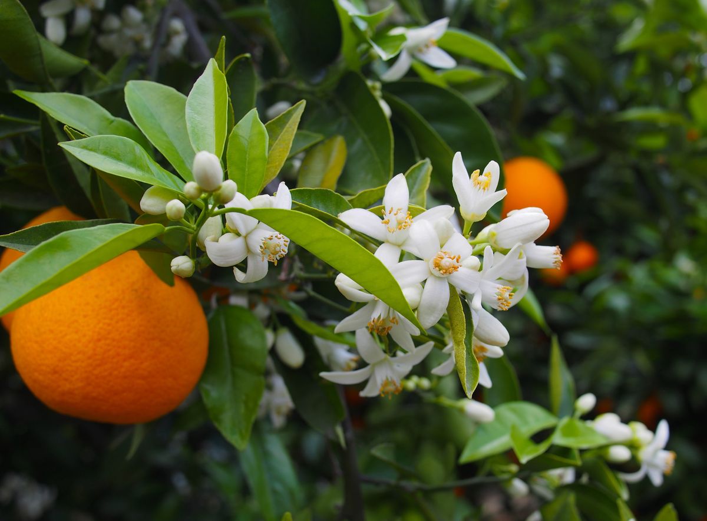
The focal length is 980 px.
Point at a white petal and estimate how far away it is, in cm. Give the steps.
Location: (347, 375)
Endpoints: (319, 375), (372, 371)
Apparent span = sqrt((372 - 319)^2 + (375 - 371)^2) = 53 px
Physical span ≈ 2.1 cm
Depth = focal length * physical span / apparent span = 980 * 2.1 / 53 = 38.8 cm
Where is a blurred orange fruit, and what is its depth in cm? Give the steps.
Location: (112, 344)
Endpoints: (12, 354), (207, 333)
Apparent span = sqrt((207 - 12)^2 + (354 - 333)^2) = 196 px
Physical span ≈ 7.3 cm
Depth = focal length * physical span / apparent span = 980 * 7.3 / 196 = 36.5 cm
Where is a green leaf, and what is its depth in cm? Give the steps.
Location: (338, 254)
Endpoints: (255, 208), (421, 327)
Apparent span = sqrt((421 - 255)^2 + (327 - 208)^2) = 204 px
Physical span ≈ 6.2 cm
Depth = focal length * physical span / apparent span = 980 * 6.2 / 204 = 29.8 cm
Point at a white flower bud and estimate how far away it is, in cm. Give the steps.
Location: (519, 227)
Endpoints: (490, 240), (547, 216)
Apparent span = sqrt((547 - 490)^2 + (240 - 216)^2) = 62 px
Physical span ≈ 2.1 cm
Depth = focal length * physical span / apparent span = 980 * 2.1 / 62 = 33.2 cm
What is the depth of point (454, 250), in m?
0.320
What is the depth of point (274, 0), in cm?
43.4
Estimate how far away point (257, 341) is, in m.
0.403
